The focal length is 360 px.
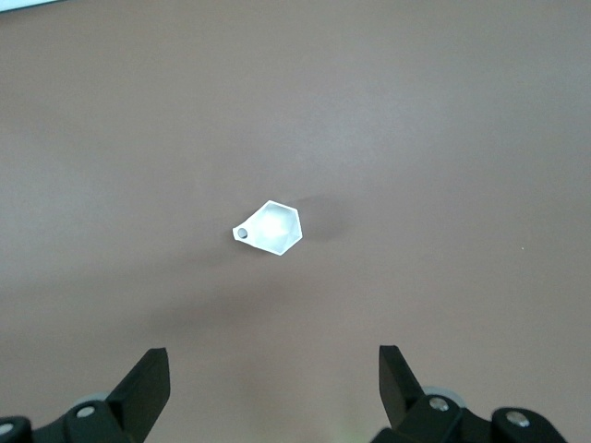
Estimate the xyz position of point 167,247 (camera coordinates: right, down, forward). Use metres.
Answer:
(-0.242, 0.046, 0.664)

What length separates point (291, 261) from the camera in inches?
26.06

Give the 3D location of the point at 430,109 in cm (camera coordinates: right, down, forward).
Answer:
(23.3, -19.9, 62.4)

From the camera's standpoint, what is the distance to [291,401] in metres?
0.697

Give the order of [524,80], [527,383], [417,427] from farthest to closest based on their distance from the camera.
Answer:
[527,383], [524,80], [417,427]

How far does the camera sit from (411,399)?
0.381 feet

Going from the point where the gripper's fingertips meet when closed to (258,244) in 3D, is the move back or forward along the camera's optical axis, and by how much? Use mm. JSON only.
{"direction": "forward", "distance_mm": 442}

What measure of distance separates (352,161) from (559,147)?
0.367 m

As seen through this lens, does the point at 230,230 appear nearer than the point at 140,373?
No

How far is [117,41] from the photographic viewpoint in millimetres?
616

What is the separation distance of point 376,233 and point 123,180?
1.548 feet

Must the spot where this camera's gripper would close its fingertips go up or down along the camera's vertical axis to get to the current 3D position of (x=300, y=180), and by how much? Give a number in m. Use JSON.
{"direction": "up", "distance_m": 0.136}

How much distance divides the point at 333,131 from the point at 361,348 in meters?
0.408

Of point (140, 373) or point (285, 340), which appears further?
point (285, 340)

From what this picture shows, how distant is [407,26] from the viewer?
0.607 meters

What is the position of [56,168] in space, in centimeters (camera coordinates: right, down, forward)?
(-44.1, -10.0, 64.7)

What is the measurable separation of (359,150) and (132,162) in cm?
41.0

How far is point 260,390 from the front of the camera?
69.5 centimetres

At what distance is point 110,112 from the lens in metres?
0.632

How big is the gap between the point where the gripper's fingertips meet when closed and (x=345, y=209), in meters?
0.502

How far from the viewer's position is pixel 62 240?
0.664 m

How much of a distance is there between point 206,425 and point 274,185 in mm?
499

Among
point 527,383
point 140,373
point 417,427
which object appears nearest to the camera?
point 417,427

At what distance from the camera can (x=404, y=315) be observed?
66.9 cm

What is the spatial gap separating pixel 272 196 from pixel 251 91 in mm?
186

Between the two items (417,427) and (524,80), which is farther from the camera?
(524,80)

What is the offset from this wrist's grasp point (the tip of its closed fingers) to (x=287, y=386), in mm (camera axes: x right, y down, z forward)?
(-9, 258, 529)
